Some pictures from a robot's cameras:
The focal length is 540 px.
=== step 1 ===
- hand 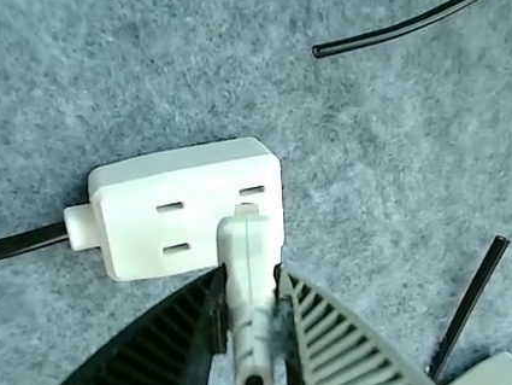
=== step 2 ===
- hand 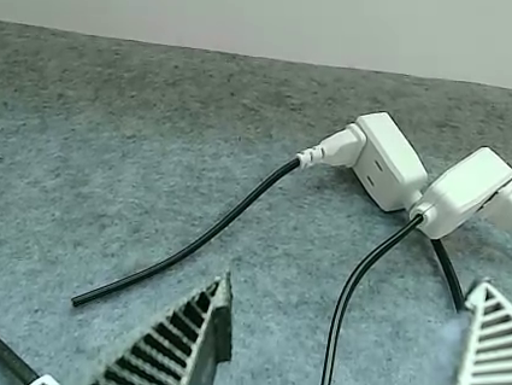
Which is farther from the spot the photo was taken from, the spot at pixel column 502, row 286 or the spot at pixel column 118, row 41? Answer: The spot at pixel column 118, row 41
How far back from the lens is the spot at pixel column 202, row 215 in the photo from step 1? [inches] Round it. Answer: 6 inches
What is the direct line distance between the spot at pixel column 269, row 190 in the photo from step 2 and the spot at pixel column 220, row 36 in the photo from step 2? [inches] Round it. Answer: 6 inches
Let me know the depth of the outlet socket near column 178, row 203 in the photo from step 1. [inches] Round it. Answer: 6 inches
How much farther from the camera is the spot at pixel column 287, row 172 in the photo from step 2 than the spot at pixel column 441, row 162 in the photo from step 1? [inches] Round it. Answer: 3 inches
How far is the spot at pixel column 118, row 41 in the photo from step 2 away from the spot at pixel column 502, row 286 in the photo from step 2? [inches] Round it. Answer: 12 inches
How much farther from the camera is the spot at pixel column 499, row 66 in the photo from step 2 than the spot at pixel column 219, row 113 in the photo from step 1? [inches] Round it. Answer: 10 inches
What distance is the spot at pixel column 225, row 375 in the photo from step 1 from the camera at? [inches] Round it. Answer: 8 inches
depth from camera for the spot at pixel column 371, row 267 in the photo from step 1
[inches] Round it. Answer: 8 inches
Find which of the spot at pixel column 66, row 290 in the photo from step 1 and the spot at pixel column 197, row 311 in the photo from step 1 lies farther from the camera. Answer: The spot at pixel column 66, row 290 in the photo from step 1
